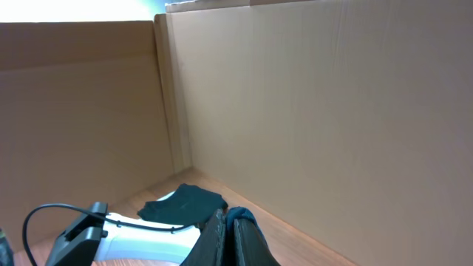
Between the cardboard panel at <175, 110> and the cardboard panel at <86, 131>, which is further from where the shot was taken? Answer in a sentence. For the cardboard panel at <86, 131> versus the cardboard panel at <175, 110>, the deeper object is the cardboard panel at <175, 110>.
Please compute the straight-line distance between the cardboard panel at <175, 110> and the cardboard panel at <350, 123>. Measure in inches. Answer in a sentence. distance from the cardboard panel at <175, 110> to the cardboard panel at <350, 123> is roughly 31.9 inches
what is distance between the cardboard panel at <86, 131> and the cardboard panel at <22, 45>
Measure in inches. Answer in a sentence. The real-world distance between the cardboard panel at <86, 131> and the cardboard panel at <22, 45> is approximately 12.9 inches.
